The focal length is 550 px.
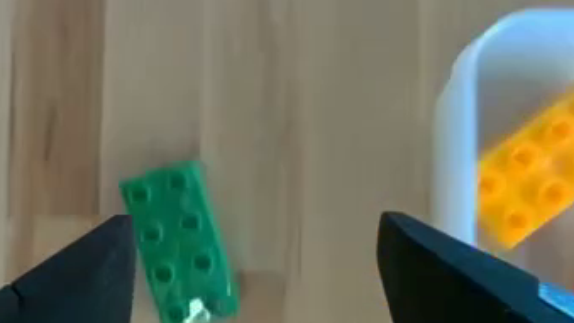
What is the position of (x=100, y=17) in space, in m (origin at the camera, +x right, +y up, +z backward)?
(-0.083, 0.064, -0.234)

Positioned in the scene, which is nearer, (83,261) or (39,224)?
(83,261)

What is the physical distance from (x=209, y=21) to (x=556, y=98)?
0.477ft

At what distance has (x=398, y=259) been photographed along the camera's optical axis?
0.099 metres

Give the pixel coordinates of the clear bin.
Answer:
[463,90]

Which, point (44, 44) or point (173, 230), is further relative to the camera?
point (44, 44)

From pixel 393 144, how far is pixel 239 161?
2.54 inches

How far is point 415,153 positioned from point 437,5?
2.44 inches

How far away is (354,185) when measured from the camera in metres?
0.236

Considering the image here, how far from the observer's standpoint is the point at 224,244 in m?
0.235

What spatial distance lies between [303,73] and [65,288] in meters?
0.178

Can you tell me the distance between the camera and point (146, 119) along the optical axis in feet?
0.770

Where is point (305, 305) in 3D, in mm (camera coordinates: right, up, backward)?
(7, -60, -236)

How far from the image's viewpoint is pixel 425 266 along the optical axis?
0.090 meters

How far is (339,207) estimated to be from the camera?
236mm

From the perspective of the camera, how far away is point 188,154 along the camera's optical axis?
235 millimetres

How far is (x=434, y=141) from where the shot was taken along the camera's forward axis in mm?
237

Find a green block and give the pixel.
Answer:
(182, 244)

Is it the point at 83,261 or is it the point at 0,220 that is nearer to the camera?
the point at 83,261
